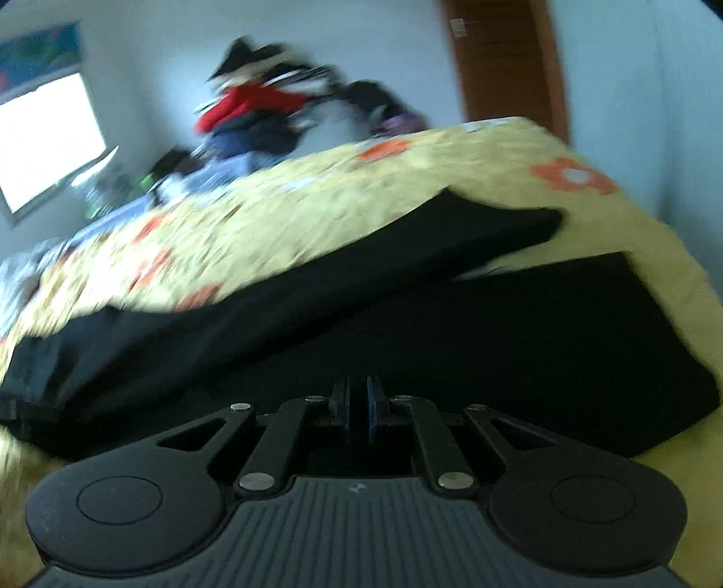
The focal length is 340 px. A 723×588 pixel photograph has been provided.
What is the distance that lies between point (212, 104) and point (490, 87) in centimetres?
183.6

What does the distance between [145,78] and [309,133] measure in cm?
197.4

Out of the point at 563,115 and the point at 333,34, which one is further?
the point at 333,34

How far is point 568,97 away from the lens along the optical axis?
36.28 inches

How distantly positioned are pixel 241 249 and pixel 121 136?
298.8cm

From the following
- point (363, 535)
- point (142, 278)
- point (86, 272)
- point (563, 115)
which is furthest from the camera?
point (563, 115)

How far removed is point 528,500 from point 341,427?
53mm

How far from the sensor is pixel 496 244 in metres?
0.178

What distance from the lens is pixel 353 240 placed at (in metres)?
0.248

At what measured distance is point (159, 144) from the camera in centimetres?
248.0

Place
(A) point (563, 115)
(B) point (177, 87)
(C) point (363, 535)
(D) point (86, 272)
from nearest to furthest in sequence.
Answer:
1. (C) point (363, 535)
2. (D) point (86, 272)
3. (A) point (563, 115)
4. (B) point (177, 87)

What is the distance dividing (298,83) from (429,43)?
907 millimetres

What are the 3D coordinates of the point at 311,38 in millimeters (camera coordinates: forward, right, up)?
(1799, -334, 1841)

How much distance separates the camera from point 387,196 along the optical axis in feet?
0.973

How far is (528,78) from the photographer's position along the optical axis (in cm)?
162.4

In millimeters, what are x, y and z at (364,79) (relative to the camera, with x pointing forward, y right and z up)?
(1943, 35, 1527)

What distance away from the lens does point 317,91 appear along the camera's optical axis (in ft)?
5.700

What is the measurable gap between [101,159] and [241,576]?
3.085m

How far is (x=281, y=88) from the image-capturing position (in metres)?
1.684

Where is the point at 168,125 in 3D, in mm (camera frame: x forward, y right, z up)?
(2371, -1710, 1604)

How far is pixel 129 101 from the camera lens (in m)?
2.109

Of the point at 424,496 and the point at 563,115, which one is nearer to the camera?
the point at 424,496
